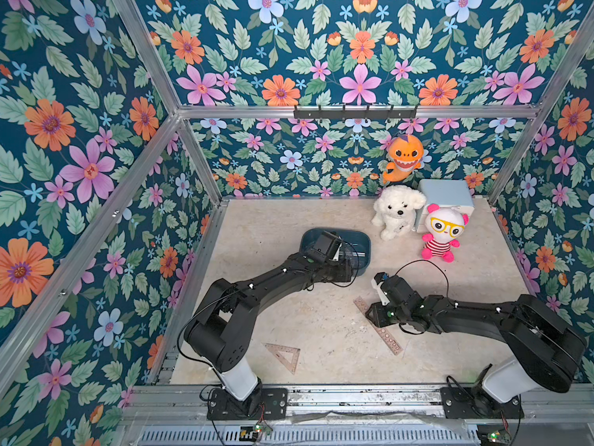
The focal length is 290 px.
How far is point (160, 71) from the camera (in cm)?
84.5
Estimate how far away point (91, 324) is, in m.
0.668
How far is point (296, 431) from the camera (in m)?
0.720
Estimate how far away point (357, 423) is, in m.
0.725
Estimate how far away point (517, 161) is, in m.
1.092
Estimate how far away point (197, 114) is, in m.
0.941
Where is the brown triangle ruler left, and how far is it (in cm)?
(275, 349), 84.7 cm
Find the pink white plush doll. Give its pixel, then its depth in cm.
(445, 226), 94.3 cm
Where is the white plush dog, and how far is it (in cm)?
(395, 207), 96.8 cm
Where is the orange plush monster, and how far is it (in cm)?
(406, 152), 98.6 cm
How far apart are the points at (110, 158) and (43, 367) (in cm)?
46.8
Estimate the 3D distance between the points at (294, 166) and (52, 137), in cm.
69.9
